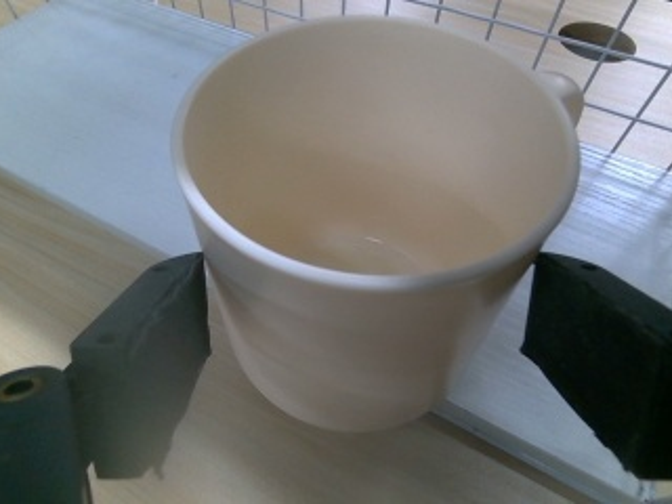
Operator: Work out how far the beige mug located at [376, 211] is from the camera's viewpoint.
A: 28.2 centimeters
B: 16.5 centimeters
Robot: B
Operator: What's the as-the-crow-flies distance from the spot at pixel [158, 381] to the beige mug located at [376, 211]?
A: 10.7 centimeters
B: 7.6 centimeters
C: 5.5 centimeters
D: 3.9 centimeters
Robot: A
Operator: How far is it from the spot at pixel [206, 114] over to the spot at pixel [418, 381]?
A: 6.8 centimeters
B: 13.3 centimeters
C: 26.0 centimeters
D: 3.5 centimeters
Robot: A
Operator: How far away does the spot at pixel [158, 381] sit from the point where this was shot?
A: 7.4 centimeters
B: 3.4 centimeters
Robot: A
Operator: Does the spot at pixel [206, 114] or the spot at pixel [116, 431] sit farther from the camera?
A: the spot at pixel [206, 114]
B: the spot at pixel [116, 431]
Robot: A
